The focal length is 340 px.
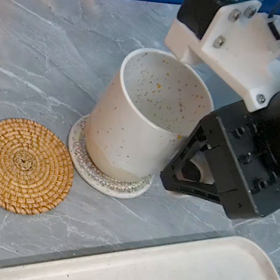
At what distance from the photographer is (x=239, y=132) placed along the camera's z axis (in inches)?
9.40

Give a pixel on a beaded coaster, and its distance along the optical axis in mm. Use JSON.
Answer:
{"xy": [114, 188], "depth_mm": 366}

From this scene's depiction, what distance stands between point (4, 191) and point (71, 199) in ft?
0.23

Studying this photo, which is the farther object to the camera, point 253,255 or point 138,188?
point 253,255

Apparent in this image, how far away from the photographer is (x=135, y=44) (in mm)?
543

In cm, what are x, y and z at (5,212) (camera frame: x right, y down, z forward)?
(-12.4, 6.3, 29.7)

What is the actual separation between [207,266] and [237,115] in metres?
0.19

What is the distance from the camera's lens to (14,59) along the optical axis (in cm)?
41.0

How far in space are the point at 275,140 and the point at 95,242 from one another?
0.18 meters

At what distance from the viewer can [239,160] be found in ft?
0.76

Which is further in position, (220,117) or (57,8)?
(57,8)

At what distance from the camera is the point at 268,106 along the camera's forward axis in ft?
0.81

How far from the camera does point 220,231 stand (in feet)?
1.37

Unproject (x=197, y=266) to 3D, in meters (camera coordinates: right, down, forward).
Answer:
(0.054, 0.121, 0.371)

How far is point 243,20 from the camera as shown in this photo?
26.6 centimetres

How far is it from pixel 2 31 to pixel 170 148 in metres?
0.27

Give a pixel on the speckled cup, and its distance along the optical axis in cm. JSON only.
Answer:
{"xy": [139, 126], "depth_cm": 29.0}

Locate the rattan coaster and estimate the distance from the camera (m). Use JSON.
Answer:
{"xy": [21, 164], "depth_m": 0.328}

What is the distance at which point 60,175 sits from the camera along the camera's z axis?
1.134ft
